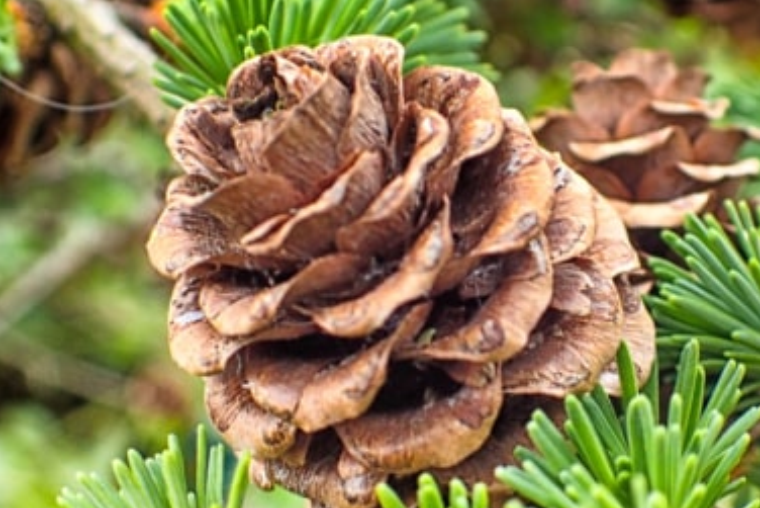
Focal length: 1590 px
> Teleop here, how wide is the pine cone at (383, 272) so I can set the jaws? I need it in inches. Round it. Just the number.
1
